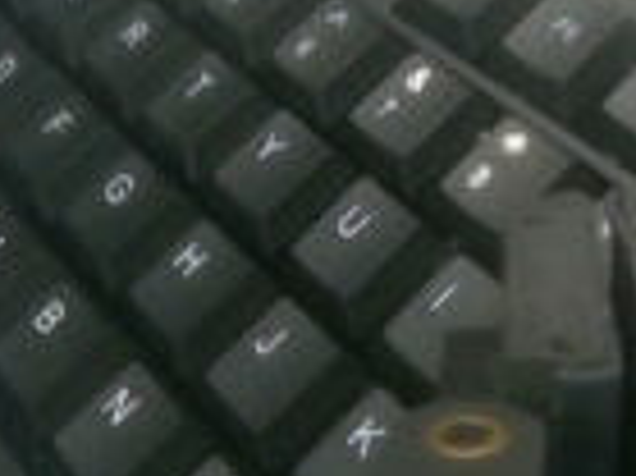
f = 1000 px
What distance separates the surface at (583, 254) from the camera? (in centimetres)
It's 8.6 cm away.
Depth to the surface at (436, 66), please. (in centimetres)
Its depth is about 13.7 cm.
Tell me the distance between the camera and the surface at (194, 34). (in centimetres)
It's about 16.6 cm away.
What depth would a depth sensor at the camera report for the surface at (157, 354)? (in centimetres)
Looks like 13.8 cm.
